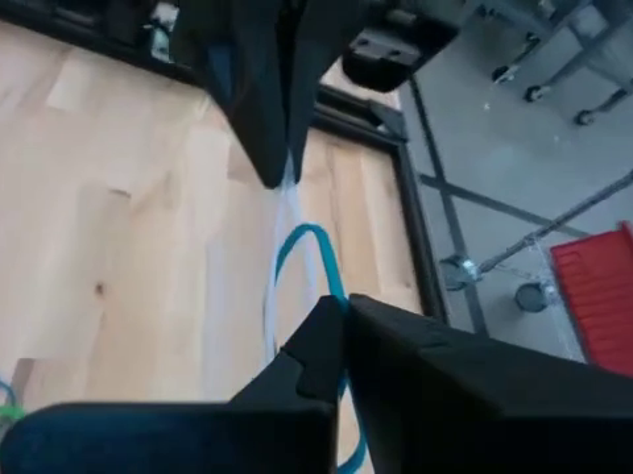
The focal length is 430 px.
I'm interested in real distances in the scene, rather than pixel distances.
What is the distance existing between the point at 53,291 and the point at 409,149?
18.29 inches

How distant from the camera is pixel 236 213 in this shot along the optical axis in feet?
1.38

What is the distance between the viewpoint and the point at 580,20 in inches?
120.33

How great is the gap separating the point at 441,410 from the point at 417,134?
7.194 ft

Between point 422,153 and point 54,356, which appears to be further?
point 422,153

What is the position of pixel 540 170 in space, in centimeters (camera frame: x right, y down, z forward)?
(130.2, -38.9, 254.9)

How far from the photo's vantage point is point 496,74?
2985mm

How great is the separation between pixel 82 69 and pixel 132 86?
0.163 ft

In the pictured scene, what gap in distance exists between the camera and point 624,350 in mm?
1084

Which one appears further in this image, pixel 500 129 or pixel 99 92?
pixel 500 129

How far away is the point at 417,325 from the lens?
0.08m

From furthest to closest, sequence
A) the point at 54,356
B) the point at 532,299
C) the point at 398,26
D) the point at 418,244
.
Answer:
the point at 532,299 > the point at 418,244 > the point at 54,356 > the point at 398,26

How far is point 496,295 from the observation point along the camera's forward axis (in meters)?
1.74

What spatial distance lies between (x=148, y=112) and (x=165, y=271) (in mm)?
185

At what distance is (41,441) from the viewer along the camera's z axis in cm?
3.3

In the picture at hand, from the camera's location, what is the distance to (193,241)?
1.247 feet

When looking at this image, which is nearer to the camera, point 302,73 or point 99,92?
point 302,73

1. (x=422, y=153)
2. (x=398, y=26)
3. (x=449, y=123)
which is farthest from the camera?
(x=449, y=123)

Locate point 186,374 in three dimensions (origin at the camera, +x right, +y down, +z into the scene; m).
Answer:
(-0.099, 0.104, 0.318)

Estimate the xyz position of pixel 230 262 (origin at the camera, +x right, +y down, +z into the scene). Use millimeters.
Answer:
(-79, 24, 388)

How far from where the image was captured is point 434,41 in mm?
209

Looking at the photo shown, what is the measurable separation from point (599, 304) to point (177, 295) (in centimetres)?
119.7

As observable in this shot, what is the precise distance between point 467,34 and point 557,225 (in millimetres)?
2468
